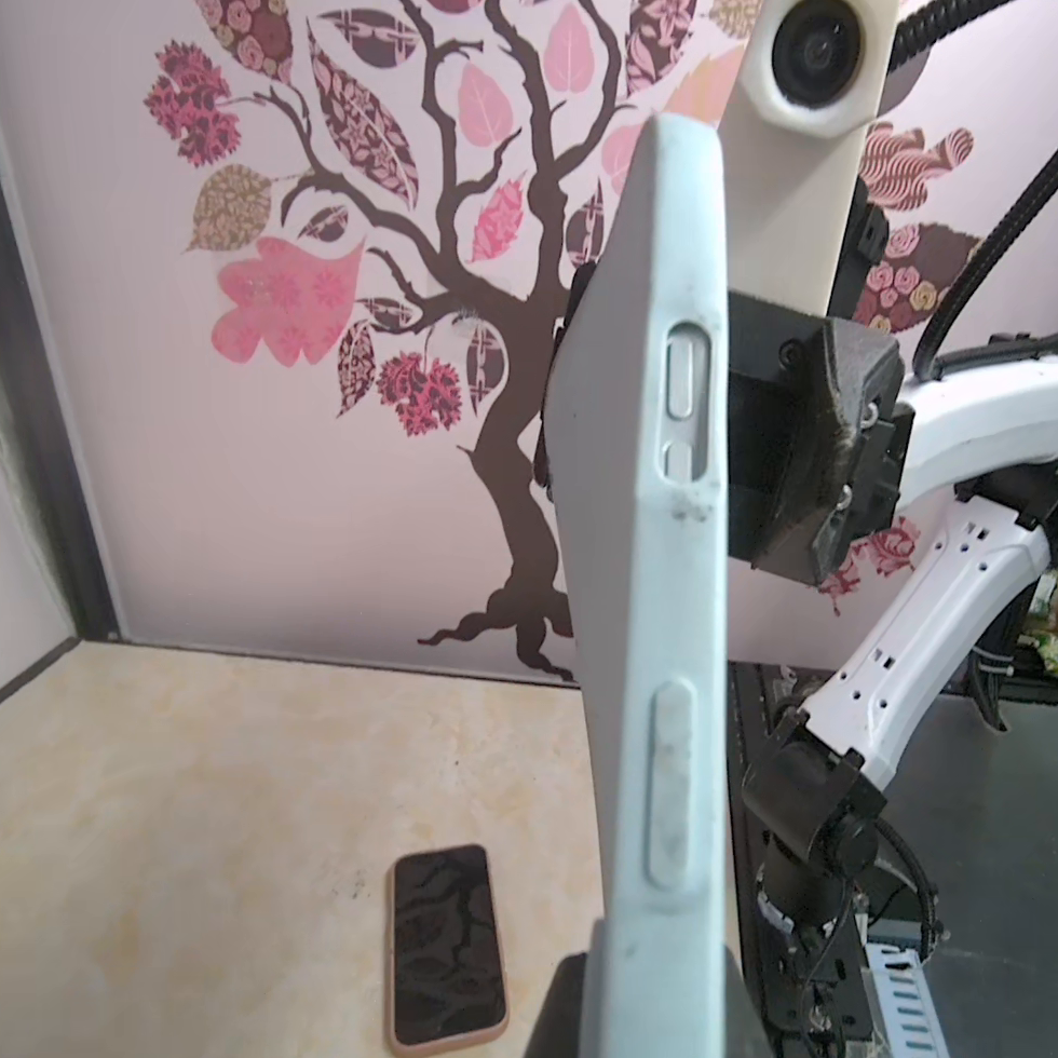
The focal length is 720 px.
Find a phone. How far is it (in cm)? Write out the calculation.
Location: (446, 988)
Edge pixels: (427, 852), (450, 1049)
Size in the image = sqrt((450 - 427)^2 + (1049 - 852)^2) = 198 px
Physical size: about 14.1 cm
Distance = focal length * physical size / size in the image = 720 * 14.1 / 198 = 51.3 cm
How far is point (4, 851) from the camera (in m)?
0.555
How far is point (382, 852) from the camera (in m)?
0.581
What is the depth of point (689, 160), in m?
0.087
